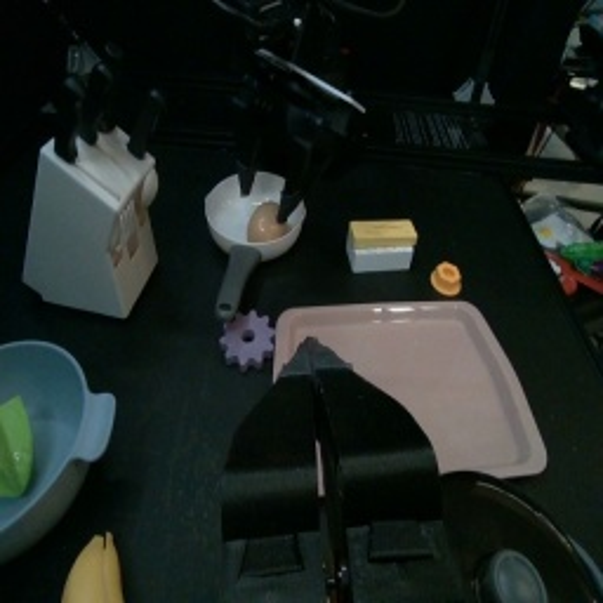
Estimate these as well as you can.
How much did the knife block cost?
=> I can't tell its price from a photo.
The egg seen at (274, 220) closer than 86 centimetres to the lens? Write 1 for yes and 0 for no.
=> 1
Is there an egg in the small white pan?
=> Yes, a brown egg is in the pan.
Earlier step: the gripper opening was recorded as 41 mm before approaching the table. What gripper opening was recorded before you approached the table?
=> 41 mm
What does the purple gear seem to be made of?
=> It seems to be made of plastic.
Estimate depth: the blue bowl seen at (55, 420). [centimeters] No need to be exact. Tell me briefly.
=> 28 centimetres or so.
